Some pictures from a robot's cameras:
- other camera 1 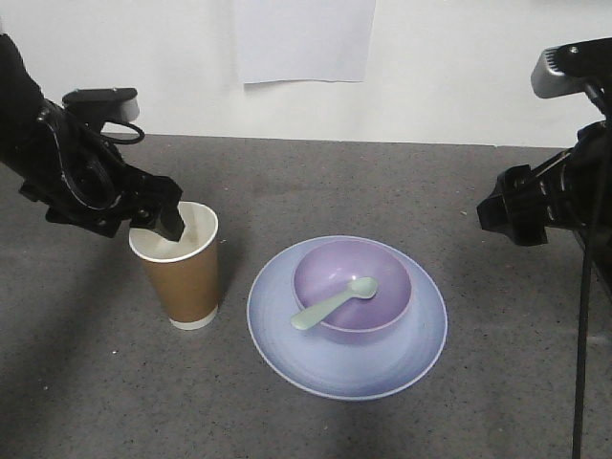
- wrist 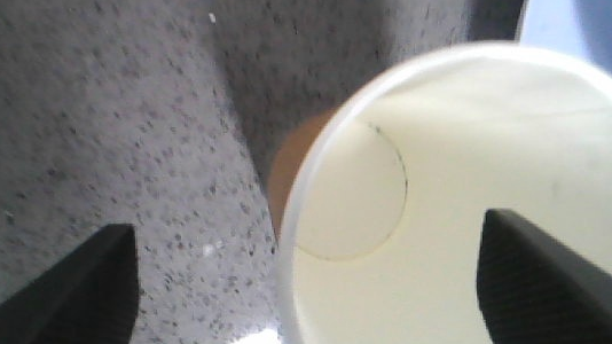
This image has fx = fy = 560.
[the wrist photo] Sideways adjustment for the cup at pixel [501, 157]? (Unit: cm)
5.7 cm right

